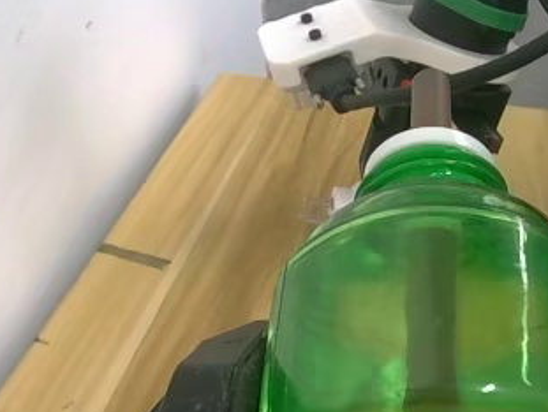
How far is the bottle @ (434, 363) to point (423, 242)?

1.5 cm

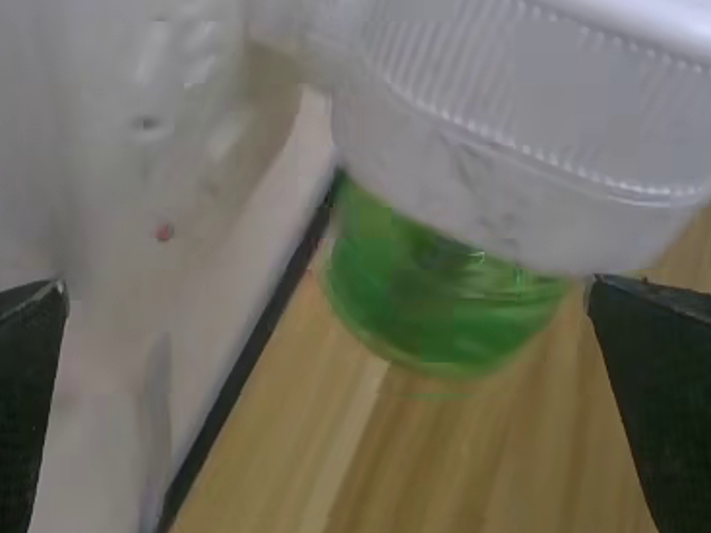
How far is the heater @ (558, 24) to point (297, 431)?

27.2 cm

